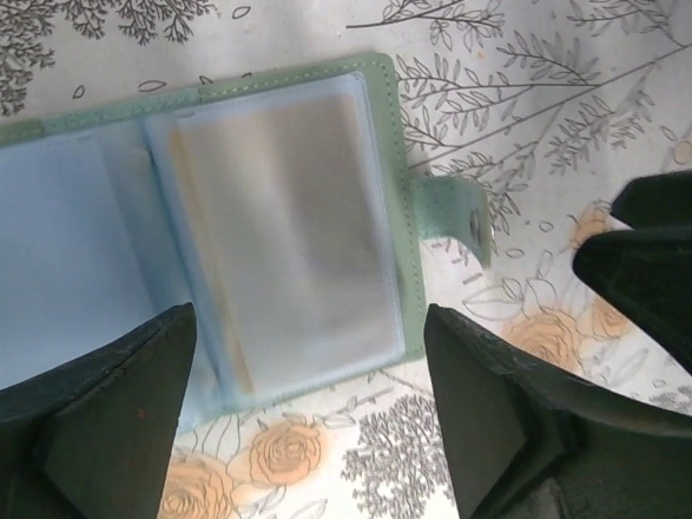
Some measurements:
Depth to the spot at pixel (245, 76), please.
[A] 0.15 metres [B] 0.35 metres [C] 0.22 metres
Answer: A
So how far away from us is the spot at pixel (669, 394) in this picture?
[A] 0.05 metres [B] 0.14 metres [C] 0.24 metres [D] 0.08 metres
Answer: C
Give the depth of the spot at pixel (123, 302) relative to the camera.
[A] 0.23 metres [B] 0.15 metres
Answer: B
